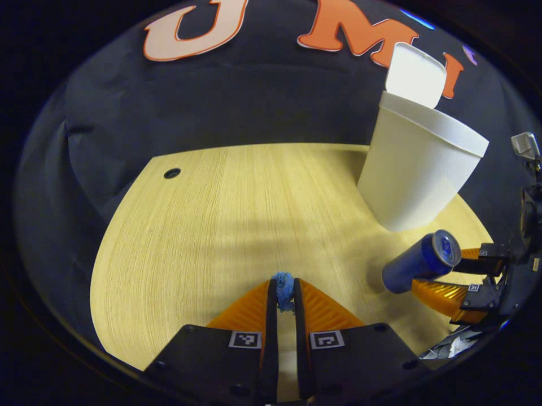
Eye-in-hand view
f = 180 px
[request] Answer this for the image: the spot at 357,197 closer to the camera than the spot at 308,318? (Y/N)
[reply] N
[request] what is distance of the spot at 208,148 to the camera
I need it in centimeters. Reply in plain English.
[reply] Around 51.5 cm.
[request] Depth estimate for the spot at 211,80, please. I need it in centimeters. Reply in plain English.
[reply] The depth is 34.3 cm.
[request] Which is the more distant of the spot at 336,304 and the spot at 139,160? Reply in plain English.
[reply] The spot at 139,160, I'd say.
[request] Can you measure the spot at 357,197 to the spot at 308,318 in centimeters? Reply in plain English.
[reply] Roughly 32.8 cm in a straight line.
[request] Check: the spot at 235,110 nearer than 20 cm to camera? (Y/N)
[reply] N
[request] If I drew a straight line from the spot at 336,304 to the spot at 235,110, how long would it be in centimeters? Reply in plain English.
[reply] roughly 50.8 cm
